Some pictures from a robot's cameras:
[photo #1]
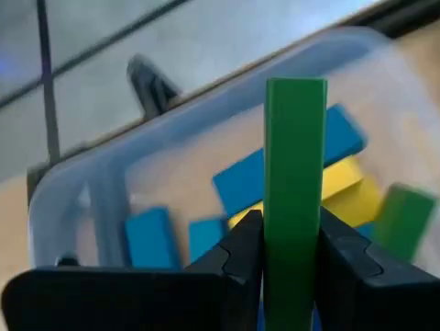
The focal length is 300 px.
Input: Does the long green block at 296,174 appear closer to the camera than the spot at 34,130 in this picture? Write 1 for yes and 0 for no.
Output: 1
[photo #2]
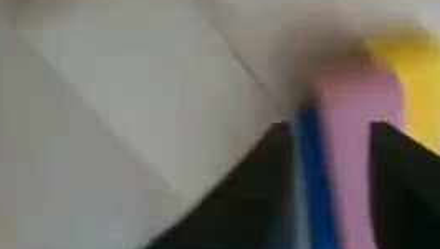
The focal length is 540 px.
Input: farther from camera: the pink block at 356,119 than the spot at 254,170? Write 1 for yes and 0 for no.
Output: 1
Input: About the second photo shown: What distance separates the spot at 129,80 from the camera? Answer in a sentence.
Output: Looking through the camera, the spot at 129,80 is about 169 millimeters away.
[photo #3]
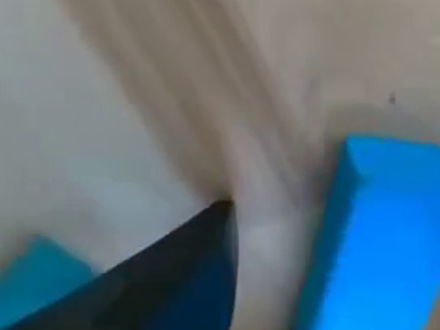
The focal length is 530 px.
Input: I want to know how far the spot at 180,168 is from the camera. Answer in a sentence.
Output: The estimated depth of the spot at 180,168 from the camera is 107 millimeters.
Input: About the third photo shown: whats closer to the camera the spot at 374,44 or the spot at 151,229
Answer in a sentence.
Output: Between the spot at 374,44 and the spot at 151,229, the one closer to the camera is the spot at 374,44.
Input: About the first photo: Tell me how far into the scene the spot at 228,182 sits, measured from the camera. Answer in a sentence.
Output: The z-distance from the camera to the spot at 228,182 is 185 millimeters.
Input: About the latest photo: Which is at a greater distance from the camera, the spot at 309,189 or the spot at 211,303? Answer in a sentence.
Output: Between the spot at 309,189 and the spot at 211,303, the one lying at greater depth is the spot at 309,189.
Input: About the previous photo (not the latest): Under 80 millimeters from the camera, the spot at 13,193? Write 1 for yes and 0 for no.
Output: 0
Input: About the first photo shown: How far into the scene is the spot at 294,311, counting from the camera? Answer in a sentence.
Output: Along the camera's viewing axis, the spot at 294,311 is 78 millimeters out.
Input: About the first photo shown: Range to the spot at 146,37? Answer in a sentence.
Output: Along the camera's viewing axis, the spot at 146,37 is 1538 millimeters out.
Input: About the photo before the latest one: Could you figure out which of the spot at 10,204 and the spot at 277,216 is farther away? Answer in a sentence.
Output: Comparing the spot at 277,216 and the spot at 10,204, the more distant object is the spot at 10,204.
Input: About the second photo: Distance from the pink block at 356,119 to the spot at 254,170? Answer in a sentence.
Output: From the spot at 254,170 to the pink block at 356,119 it is 98 millimeters.
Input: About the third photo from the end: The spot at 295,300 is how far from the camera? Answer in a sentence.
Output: The camera sees the spot at 295,300 at a depth of 77 millimeters.
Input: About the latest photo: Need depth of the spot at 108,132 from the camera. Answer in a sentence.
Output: The depth of the spot at 108,132 is 105 millimeters.
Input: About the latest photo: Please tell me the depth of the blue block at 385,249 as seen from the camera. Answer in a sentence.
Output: The distance between the lens and the blue block at 385,249 is 96 millimeters.
